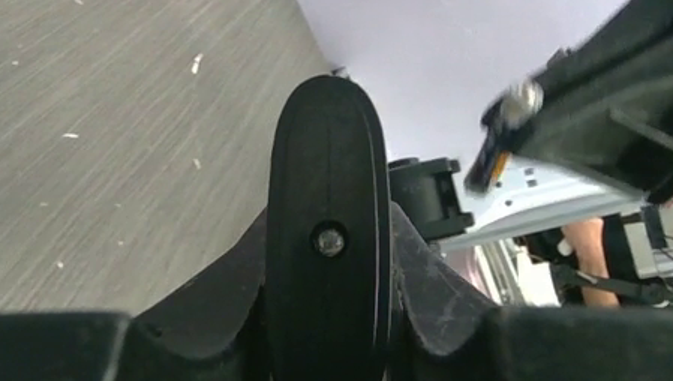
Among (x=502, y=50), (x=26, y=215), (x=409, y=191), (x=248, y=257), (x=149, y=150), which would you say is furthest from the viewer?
(x=502, y=50)

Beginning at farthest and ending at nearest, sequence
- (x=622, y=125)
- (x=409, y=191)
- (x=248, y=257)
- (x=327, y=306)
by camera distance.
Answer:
1. (x=409, y=191)
2. (x=622, y=125)
3. (x=248, y=257)
4. (x=327, y=306)

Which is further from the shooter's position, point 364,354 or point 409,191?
point 409,191

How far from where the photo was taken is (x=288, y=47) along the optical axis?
2.314 feet

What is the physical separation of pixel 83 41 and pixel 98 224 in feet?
0.386

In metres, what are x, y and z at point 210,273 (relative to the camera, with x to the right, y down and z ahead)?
(-0.019, 0.012, 0.098)

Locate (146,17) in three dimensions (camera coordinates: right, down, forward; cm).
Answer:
(-14.2, -12.9, 47.3)

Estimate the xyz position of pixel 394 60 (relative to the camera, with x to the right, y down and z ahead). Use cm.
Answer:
(7.6, -16.8, 82.4)

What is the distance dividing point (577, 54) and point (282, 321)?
0.520ft

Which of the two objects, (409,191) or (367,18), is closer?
(409,191)

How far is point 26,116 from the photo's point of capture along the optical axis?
348mm

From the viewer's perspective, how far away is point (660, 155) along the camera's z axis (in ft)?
0.738

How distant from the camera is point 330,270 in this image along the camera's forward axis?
0.244ft

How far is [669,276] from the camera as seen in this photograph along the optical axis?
1.042m

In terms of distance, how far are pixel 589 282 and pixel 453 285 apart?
1.446m

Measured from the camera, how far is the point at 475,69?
0.813m

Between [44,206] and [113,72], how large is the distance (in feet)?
0.380

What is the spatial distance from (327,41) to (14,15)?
501 millimetres

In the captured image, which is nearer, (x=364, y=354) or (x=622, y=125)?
(x=364, y=354)

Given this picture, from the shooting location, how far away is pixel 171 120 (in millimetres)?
471

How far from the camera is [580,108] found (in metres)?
0.191

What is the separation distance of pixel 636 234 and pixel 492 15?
469mm

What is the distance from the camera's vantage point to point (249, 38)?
2.040 feet
